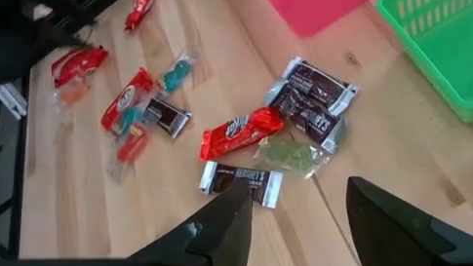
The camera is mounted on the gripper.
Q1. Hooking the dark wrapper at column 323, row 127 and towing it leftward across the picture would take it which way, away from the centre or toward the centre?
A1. Toward the centre.

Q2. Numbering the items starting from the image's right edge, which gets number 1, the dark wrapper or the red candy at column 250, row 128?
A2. The dark wrapper.

